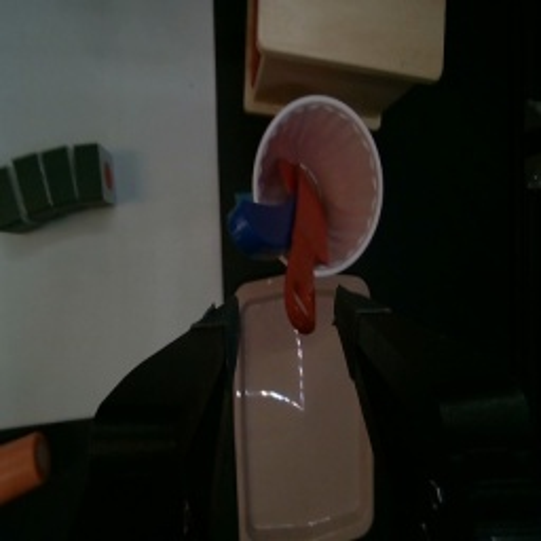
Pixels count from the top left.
Which sits in front relative to the camera, the spot at [495, 436] or the pink plate at pixel [296, 434]?
the spot at [495, 436]
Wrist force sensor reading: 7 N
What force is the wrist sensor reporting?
The wrist sensor is reporting a force of 7 N.
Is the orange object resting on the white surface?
No, the orange object is not on the white surface.
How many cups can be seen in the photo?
There is one cup.
hey which is further back, the spot at pixel [258, 218] or the spot at [134, 256]
the spot at [134, 256]
Estimate depth: the spot at [70, 110].
0.299 metres
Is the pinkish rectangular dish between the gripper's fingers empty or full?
Empty
What's the camera depth reading for the spot at pixel [307, 265]?
0.211 metres
